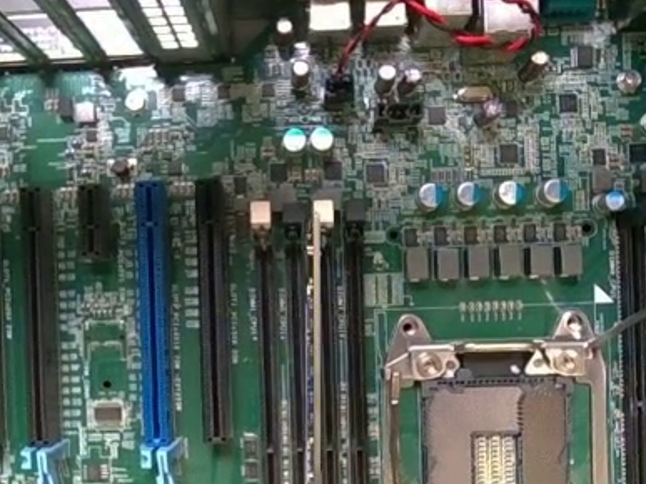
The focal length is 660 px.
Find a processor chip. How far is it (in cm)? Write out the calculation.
Pixel: (494, 433)
Opposite edges: (426, 463), (568, 463)
Apparent size = 568 - 426 = 142 px
Physical size ~ 4.9 cm
Depth = focal length * physical size / apparent size = 660 * 4.9 / 142 = 22.8 cm
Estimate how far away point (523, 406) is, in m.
0.225
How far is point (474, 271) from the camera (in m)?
0.222
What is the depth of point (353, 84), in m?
0.213
